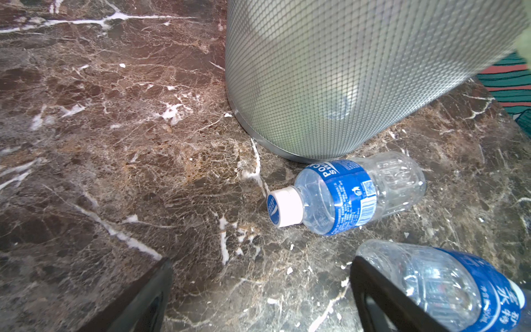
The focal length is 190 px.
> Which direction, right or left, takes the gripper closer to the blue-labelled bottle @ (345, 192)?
right
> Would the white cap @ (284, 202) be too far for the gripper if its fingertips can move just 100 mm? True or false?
false
